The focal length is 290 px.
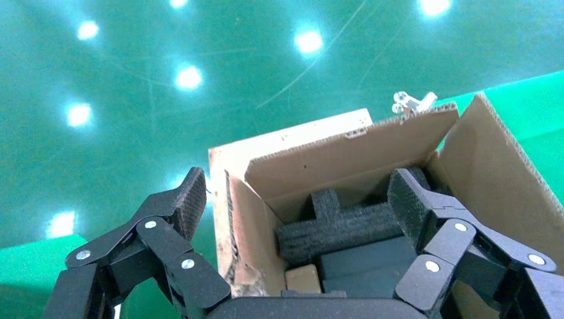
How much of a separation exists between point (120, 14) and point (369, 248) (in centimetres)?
72.1

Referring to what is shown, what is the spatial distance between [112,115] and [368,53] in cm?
51.0

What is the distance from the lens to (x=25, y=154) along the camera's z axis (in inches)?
22.90

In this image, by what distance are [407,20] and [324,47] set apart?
16.0 centimetres

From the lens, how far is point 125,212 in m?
0.507

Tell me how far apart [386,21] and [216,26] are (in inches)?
13.30

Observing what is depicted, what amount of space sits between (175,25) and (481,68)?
23.60 inches

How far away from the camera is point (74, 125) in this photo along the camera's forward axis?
0.584 m

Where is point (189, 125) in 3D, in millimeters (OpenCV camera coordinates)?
(-174, -69, 539)

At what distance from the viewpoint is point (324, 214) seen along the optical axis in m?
0.392

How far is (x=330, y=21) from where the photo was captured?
560 mm

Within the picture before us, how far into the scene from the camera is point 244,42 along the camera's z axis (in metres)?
0.576

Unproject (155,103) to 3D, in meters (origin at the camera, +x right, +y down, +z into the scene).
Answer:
(-0.249, -0.118, 0.567)

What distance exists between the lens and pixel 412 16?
53.4cm

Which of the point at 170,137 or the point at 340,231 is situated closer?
the point at 340,231

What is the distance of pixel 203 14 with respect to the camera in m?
0.617

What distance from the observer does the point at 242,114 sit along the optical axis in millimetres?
528

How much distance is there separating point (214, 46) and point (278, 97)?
7.31 inches

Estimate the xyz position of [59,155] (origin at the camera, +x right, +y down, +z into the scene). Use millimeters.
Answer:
(-442, -16, 567)

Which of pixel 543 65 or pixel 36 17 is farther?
pixel 36 17
